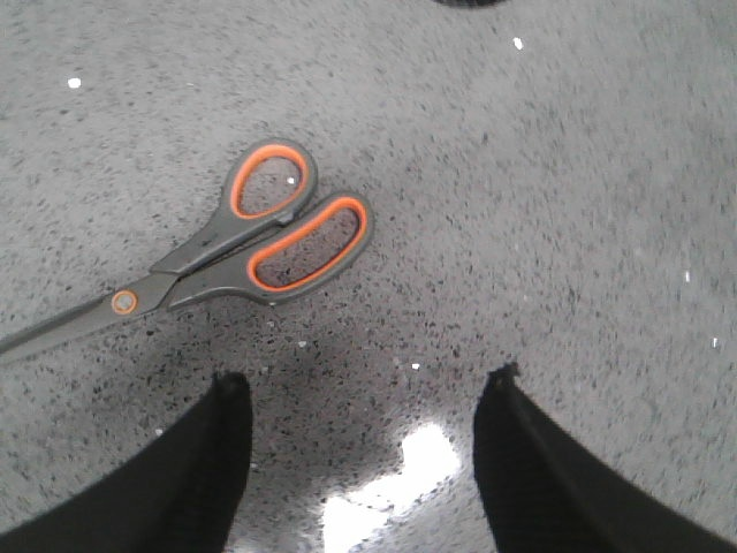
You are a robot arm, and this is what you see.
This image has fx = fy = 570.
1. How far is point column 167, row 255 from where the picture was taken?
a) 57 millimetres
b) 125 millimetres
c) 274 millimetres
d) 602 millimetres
c
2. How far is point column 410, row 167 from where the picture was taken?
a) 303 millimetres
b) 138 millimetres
a
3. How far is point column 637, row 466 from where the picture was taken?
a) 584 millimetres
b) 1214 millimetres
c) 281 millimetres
c
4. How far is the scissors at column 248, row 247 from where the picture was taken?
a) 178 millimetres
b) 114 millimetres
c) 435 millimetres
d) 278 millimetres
d
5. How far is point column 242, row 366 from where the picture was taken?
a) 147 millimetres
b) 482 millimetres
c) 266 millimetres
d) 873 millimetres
c
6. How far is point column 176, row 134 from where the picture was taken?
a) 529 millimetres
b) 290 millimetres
b
